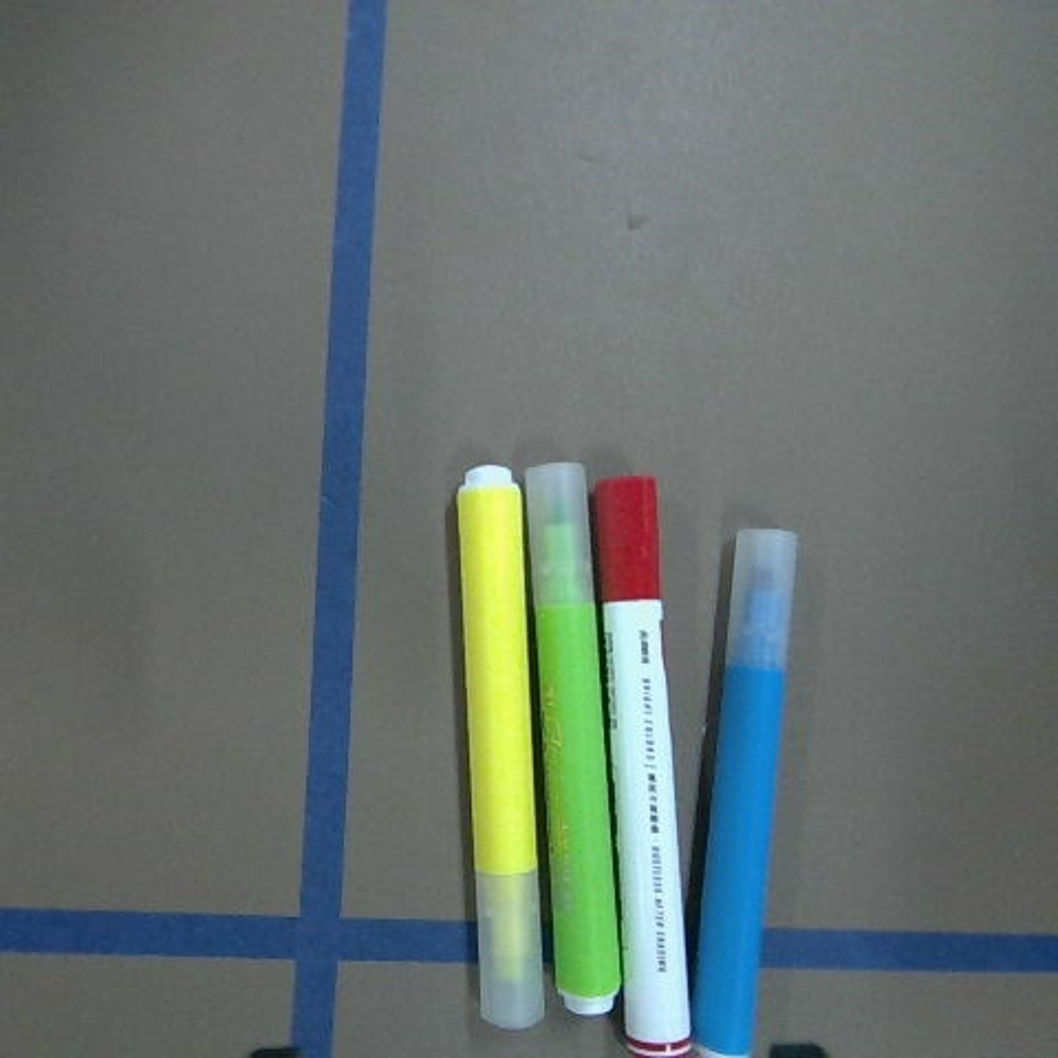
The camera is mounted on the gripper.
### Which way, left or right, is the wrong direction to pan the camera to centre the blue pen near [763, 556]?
left

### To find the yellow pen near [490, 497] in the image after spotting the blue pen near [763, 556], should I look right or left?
left

